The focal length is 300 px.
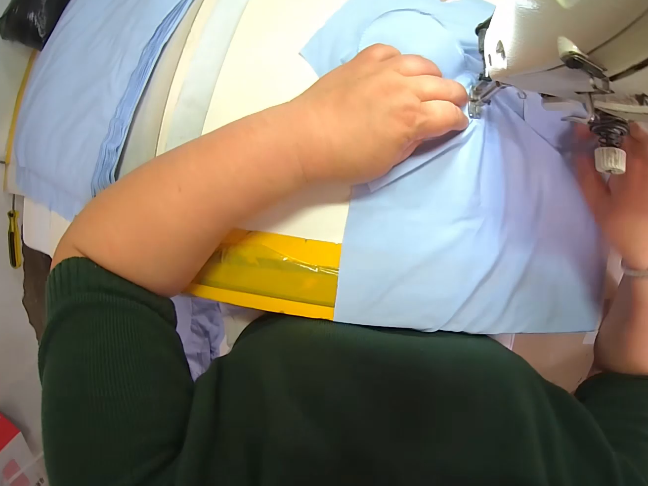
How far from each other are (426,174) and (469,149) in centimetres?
4.3

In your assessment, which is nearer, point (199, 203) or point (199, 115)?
point (199, 203)

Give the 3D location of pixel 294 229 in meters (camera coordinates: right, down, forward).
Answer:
(-0.024, -0.010, 0.242)

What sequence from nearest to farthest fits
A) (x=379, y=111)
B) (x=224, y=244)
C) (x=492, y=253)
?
1. (x=379, y=111)
2. (x=492, y=253)
3. (x=224, y=244)

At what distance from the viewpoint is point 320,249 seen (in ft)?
0.788

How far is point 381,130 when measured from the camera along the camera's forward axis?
17.0cm

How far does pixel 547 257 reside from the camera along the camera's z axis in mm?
218

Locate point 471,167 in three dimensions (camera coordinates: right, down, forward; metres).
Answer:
(0.117, -0.061, 0.218)

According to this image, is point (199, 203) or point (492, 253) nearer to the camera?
point (199, 203)

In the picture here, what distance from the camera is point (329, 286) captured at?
0.782 ft

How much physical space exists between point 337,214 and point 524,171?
16.5 centimetres

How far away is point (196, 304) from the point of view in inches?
20.66

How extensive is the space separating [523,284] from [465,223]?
0.263 ft

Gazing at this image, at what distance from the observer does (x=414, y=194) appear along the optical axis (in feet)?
0.748

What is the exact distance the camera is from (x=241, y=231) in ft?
0.814

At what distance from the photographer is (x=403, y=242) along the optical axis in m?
0.232

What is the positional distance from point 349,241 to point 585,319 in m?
0.259

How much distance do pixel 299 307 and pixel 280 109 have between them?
0.498 ft

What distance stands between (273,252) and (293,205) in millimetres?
41

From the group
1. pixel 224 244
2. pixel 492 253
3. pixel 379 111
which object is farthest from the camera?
pixel 224 244

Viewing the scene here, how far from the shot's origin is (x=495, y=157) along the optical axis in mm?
215

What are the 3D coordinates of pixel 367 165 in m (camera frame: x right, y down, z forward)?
(0.027, -0.048, 0.184)

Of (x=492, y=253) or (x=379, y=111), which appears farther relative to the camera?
(x=492, y=253)
